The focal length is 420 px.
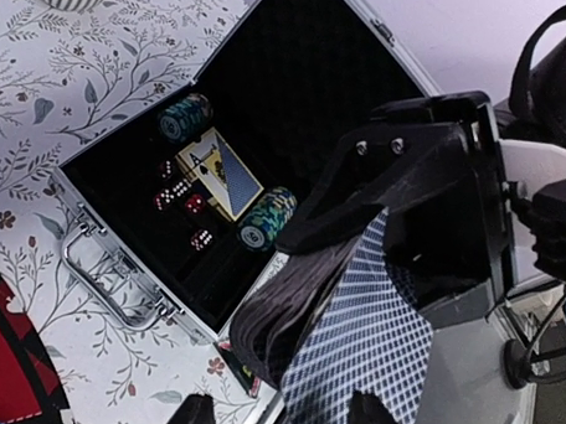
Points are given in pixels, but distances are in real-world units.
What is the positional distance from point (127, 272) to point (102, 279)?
2.3 centimetres

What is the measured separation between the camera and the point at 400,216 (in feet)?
0.651

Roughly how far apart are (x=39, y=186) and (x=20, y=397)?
0.588 feet

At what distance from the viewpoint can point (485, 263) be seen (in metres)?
0.167

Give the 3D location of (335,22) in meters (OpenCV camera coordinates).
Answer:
(0.047, -0.166, 0.345)

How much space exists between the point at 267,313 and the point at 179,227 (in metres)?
0.294

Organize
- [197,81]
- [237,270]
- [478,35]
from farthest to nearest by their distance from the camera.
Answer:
[478,35] → [197,81] → [237,270]

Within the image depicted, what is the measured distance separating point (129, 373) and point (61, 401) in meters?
0.064

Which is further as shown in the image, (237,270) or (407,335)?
(237,270)

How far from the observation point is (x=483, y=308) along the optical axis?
168 millimetres

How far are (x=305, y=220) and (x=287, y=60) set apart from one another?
0.940ft

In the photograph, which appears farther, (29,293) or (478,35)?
(478,35)

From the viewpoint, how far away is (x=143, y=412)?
310mm

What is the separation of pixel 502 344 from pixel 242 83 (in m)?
0.738

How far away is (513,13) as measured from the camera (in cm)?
54.0

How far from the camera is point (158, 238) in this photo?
377 mm

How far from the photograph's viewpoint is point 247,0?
2.414ft

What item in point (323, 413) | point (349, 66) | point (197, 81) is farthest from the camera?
point (197, 81)

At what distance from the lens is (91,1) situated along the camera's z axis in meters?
0.416

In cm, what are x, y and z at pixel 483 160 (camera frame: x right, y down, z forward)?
(8.3, -2.1, 16.2)

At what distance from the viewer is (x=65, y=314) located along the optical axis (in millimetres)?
304

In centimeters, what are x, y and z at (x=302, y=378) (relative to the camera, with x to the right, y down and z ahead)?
(0.5, 4.0, 9.7)
